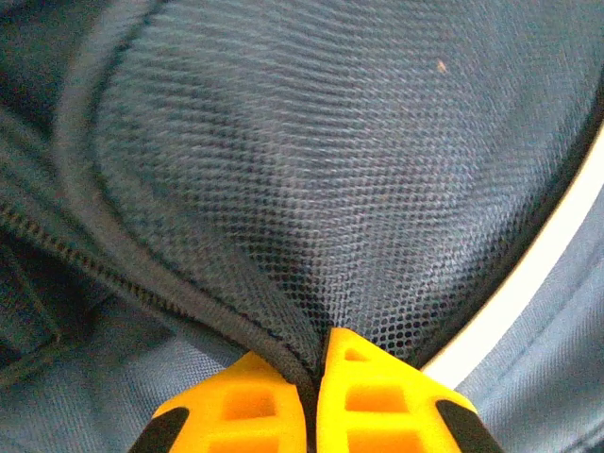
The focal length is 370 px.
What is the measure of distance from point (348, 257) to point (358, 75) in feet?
0.155

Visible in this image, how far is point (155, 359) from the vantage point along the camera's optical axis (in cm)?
10.8

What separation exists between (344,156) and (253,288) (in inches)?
1.60

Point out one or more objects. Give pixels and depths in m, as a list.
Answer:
- bag [114, 378]: 0.109 m

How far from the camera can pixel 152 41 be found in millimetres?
75

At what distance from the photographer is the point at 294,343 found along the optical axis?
8.0cm

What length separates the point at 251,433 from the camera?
57 millimetres

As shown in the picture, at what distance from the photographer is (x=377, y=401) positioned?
7.1 cm

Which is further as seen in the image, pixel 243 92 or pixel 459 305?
pixel 459 305

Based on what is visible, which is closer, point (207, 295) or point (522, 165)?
point (207, 295)

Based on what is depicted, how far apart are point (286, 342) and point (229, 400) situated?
0.017m

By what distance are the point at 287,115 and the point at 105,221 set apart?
1.80 inches

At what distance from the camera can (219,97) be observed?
8.0 centimetres

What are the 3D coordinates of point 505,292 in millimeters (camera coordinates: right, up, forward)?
(61, -20, 112)

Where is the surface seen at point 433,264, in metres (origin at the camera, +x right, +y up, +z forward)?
(0.037, -0.011, 0.107)

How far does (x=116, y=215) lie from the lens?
73mm

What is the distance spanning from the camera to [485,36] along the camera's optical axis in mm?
105
